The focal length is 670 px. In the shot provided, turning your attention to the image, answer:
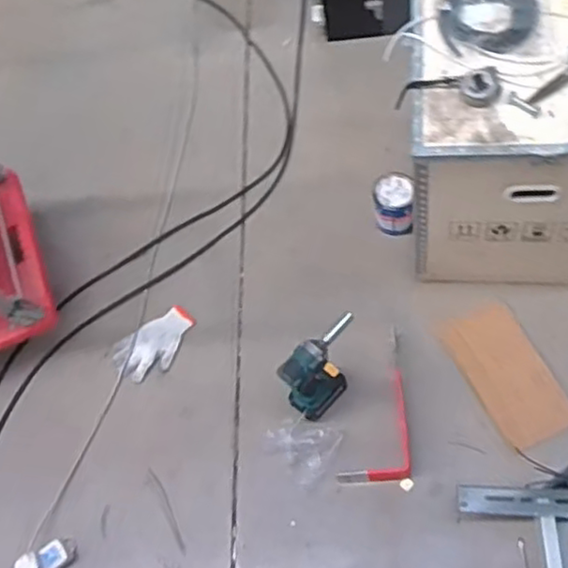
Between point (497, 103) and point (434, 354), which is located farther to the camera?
point (434, 354)

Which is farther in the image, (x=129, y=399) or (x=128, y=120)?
(x=128, y=120)

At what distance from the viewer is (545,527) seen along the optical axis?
1.351m

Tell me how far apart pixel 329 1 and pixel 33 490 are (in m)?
1.534

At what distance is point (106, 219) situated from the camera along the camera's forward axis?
1918 millimetres

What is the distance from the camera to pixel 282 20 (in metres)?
2.186

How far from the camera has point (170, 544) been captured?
4.992 feet

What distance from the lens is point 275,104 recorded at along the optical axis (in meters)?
2.028

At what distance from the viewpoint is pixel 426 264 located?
1.567m

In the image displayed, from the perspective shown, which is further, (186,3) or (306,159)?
(186,3)

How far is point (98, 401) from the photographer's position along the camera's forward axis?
5.541 ft

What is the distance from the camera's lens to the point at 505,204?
1313 mm

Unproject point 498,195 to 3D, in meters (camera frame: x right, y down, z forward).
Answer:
(0.419, -0.173, 1.282)

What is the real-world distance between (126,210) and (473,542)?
4.095ft

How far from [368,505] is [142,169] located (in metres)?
1.133

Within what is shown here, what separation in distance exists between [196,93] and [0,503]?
125.1 centimetres

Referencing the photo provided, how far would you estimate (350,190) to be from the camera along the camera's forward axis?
6.085 feet

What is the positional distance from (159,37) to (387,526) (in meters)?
1.655

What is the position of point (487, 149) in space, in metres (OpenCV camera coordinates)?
(0.365, -0.241, 1.178)

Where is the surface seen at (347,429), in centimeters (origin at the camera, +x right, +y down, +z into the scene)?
(14.8, 34.0, 155.4)

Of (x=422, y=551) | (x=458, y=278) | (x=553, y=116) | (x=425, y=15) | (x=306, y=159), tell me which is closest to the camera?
(x=553, y=116)

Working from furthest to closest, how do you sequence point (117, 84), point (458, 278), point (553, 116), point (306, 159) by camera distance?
point (117, 84) → point (306, 159) → point (458, 278) → point (553, 116)

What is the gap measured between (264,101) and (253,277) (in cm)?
58.4
